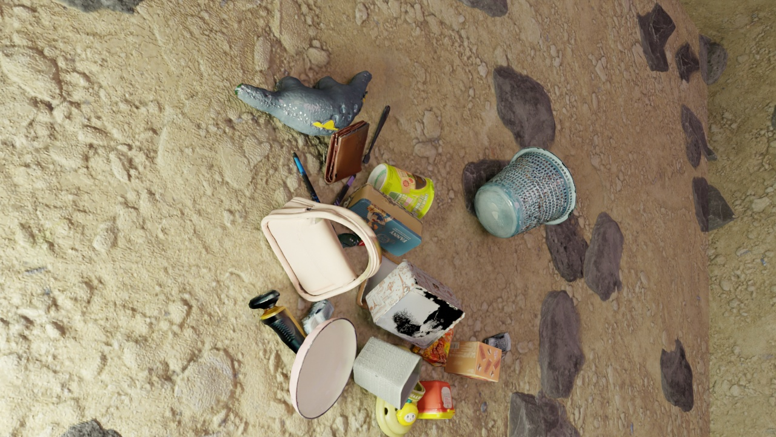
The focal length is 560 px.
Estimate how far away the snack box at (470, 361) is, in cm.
132.7
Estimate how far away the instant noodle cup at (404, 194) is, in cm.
122.8
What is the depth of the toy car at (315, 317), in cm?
107.1
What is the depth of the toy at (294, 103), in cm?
111.4
